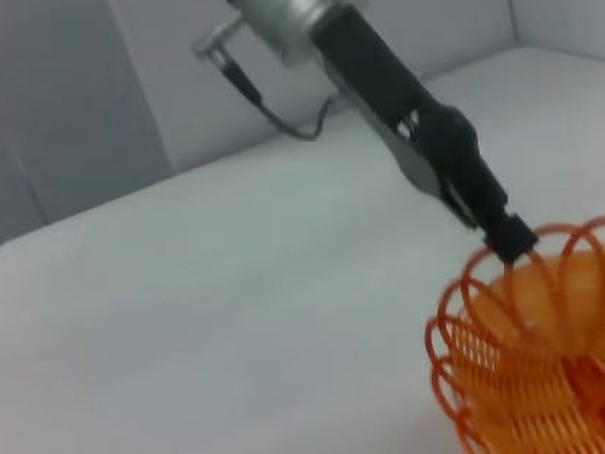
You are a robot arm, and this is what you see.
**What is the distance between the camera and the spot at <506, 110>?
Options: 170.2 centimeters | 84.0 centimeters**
84.0 centimeters

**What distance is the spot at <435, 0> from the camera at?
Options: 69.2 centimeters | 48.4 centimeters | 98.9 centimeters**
98.9 centimeters

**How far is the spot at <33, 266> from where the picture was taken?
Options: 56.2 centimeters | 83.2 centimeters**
83.2 centimeters

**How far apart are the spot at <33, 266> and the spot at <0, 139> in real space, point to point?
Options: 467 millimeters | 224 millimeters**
467 millimeters

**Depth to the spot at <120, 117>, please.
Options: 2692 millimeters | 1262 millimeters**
1262 millimeters

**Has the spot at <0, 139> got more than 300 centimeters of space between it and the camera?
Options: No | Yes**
No

